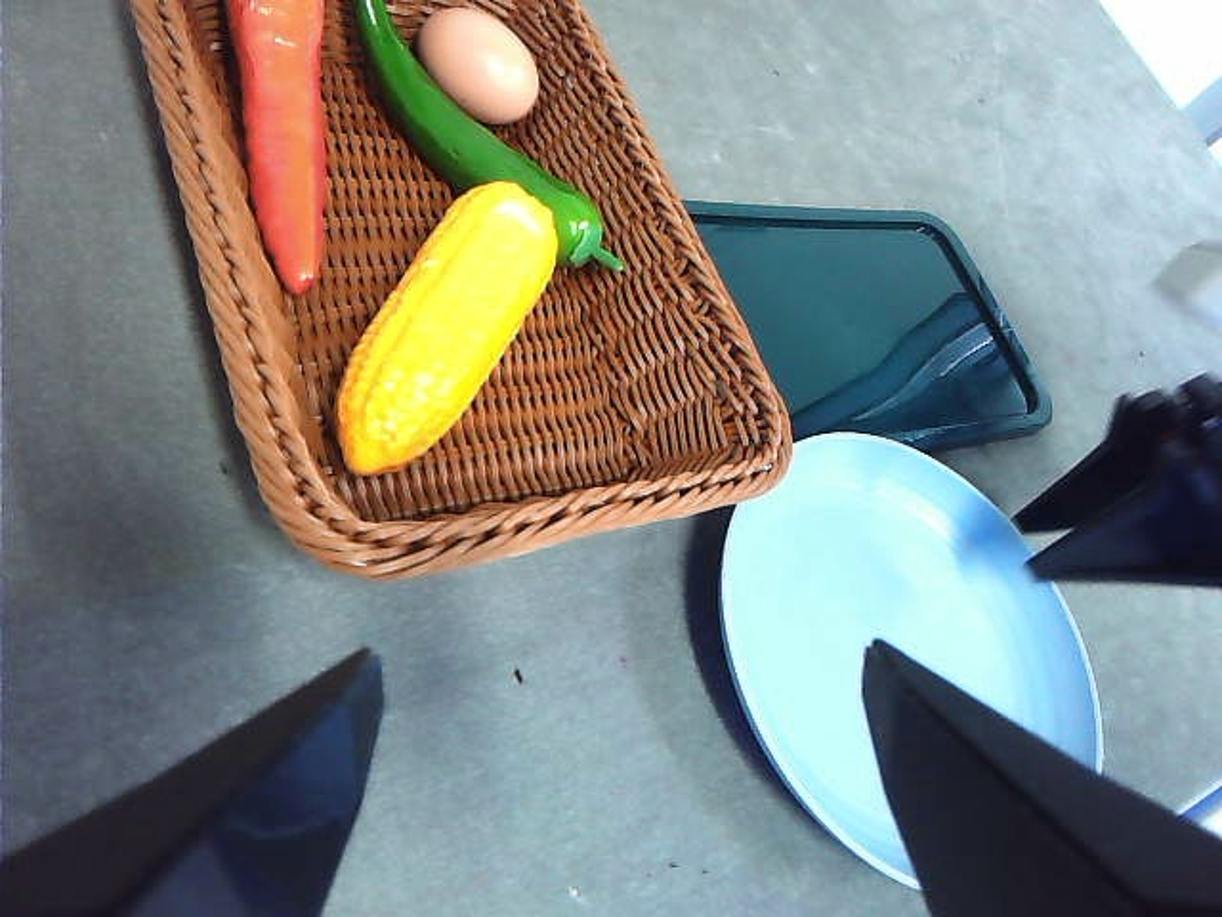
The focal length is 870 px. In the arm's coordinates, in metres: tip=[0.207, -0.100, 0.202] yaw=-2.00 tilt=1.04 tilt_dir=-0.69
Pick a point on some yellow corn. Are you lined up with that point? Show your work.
Yellow corn: at (443, 325)
Going straight down, the gripper lands at: (385, 894)
Offset right in the image ~ -0.020 m (measured parallel to the ground, though from here the point appears right of the landing spot)
Offset up in the image ~ 0.166 m
Image right, in the arm's axes = (cos(yaw), sin(yaw)) = (cos(-2.00), sin(-2.00)) = (-0.416, -0.909)
Image up, in the arm's axes = (-sin(yaw), cos(yaw)) = (0.909, -0.416)
Move = offset right * image right + offset up * image up = -0.020 * (-0.416, -0.909) + 0.166 * (0.909, -0.416) = (0.159, -0.051) m
Goal = tip + move = (0.207, -0.100) + (0.159, -0.051) = (0.366, -0.151) m
Distance to move = sqrt(0.159**2 + (-0.051)**2) = 0.167 m
Lined up (within 0.02 m)? 0.167 >= 0.02, so no
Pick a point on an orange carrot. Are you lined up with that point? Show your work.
Orange carrot: at (283, 115)
Going straight down, the gripper lands at: (385, 894)
Offset right in the image ~ -0.090 m
Offset up in the image ~ 0.249 m
Image right, in the arm's axes = (cos(yaw), sin(yaw)) = (cos(-2.00), sin(-2.00)) = (-0.416, -0.909)
Image up, in the arm's axes = (-sin(yaw), cos(yaw)) = (0.909, -0.416)
Move = offset right * image right + offset up * image up = -0.090 * (-0.416, -0.909) + 0.249 * (0.909, -0.416) = (0.264, -0.022) m
Goal = tip + move = (0.207, -0.100) + (0.264, -0.022) = (0.471, -0.122) m
Distance to move = sqrt(0.264**2 + (-0.022)**2) = 0.265 m
Lined up (within 0.02 m)? 0.265 >= 0.02, so no
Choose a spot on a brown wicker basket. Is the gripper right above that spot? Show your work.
Brown wicker basket: at (518, 526)
Going straight down, the gripper lands at: (385, 894)
Offset right in the image ~ 0.012 m
Offset up in the image ~ 0.091 m
Image right, in the arm's axes = (cos(yaw), sin(yaw)) = (cos(-2.00), sin(-2.00)) = (-0.416, -0.909)
Image up, in the arm's axes = (-sin(yaw), cos(yaw)) = (0.909, -0.416)
Move = offset right * image right + offset up * image up = 0.012 * (-0.416, -0.909) + 0.091 * (0.909, -0.416) = (0.078, -0.049) m
Goal = tip + move = (0.207, -0.100) + (0.078, -0.049) = (0.285, -0.149) m
Distance to move = sqrt(0.078**2 + (-0.049)**2) = 0.092 m
Lined up (within 0.02 m)? 0.092 >= 0.02, so no
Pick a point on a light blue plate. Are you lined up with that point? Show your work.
Light blue plate: at (898, 612)
Going straight down, the gripper lands at: (385, 894)
Offset right in the image ~ 0.218 m
Offset up in the image ~ 0.133 m
Image right, in the arm's axes = (cos(yaw), sin(yaw)) = (cos(-2.00), sin(-2.00)) = (-0.416, -0.909)
Image up, in the arm's axes = (-sin(yaw), cos(yaw)) = (0.909, -0.416)
Move = offset right * image right + offset up * image up = 0.218 * (-0.416, -0.909) + 0.133 * (0.909, -0.416) = (0.030, -0.253) m
Goal = tip + move = (0.207, -0.100) + (0.030, -0.253) = (0.237, -0.353) m
Distance to move = sqrt(0.030**2 + (-0.253)**2) = 0.255 m
Lined up (within 0.02 m)? 0.255 >= 0.02, so no
